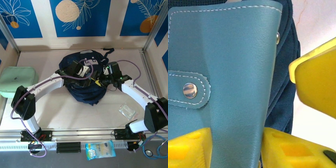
Tell me whether the teal stitched leather wallet seen at (225, 62) is above or below the gripper axis in the wrist view, and how far.
A. up by 0.042 m
B. down by 0.042 m
Answer: A.
Compute the distance along the gripper's forward axis from the finger tips to the teal stitched leather wallet seen at (225, 62).
Answer: 0.012 m
By how much, and which way, is the teal stitched leather wallet seen at (225, 62) off to the side of the gripper?
Answer: left by 0.006 m
